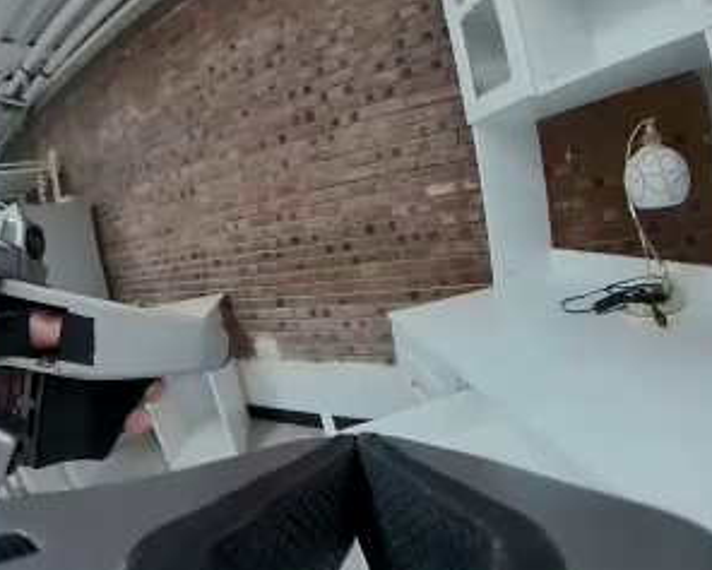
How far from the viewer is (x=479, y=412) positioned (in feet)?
2.172

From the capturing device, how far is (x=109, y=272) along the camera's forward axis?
248.8 centimetres

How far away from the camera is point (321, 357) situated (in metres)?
1.805

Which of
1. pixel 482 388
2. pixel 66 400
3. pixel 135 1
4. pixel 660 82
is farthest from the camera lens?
pixel 135 1

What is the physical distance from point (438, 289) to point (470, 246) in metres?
0.221

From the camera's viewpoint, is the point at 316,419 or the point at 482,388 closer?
the point at 482,388

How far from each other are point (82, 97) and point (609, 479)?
3522 mm

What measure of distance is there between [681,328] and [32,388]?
0.894 meters

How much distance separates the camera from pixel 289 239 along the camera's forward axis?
170.1 cm

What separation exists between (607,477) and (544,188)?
3.284 ft

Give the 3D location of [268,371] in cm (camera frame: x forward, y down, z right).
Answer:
(195.5, 48.0, -48.1)

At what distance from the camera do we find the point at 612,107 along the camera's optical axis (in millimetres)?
1023

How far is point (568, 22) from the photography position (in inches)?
28.40

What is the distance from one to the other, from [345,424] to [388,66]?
167.4cm

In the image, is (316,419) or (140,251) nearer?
(316,419)

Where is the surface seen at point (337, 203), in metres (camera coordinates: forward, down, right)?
(1.551, -0.356, -0.079)

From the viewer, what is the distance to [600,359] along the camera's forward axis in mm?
557

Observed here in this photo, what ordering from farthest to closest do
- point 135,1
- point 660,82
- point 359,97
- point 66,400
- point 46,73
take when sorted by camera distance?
point 46,73 > point 135,1 > point 359,97 > point 660,82 > point 66,400

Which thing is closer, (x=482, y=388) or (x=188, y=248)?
(x=482, y=388)

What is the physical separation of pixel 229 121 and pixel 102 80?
1.442 m

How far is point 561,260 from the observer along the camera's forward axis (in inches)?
42.80

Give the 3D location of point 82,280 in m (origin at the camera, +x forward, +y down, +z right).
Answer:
(2.340, -0.006, -2.032)

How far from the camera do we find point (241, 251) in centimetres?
184.6
